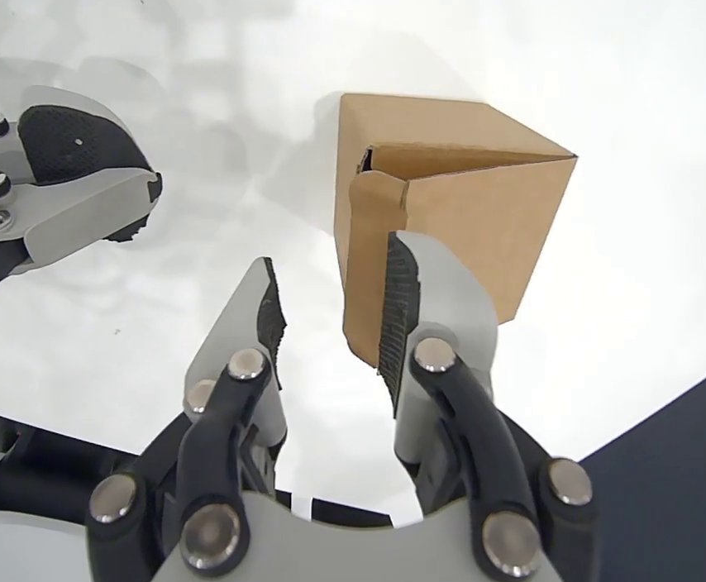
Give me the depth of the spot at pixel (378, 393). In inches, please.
Approximately 13.8 in
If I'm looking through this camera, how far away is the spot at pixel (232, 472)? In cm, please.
Approximately 6.8 cm
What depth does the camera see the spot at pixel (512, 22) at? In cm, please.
Approximately 18.5 cm
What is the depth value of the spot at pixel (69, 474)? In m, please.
Approximately 0.661 m
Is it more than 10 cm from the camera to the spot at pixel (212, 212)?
Yep
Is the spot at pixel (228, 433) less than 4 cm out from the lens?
Nope
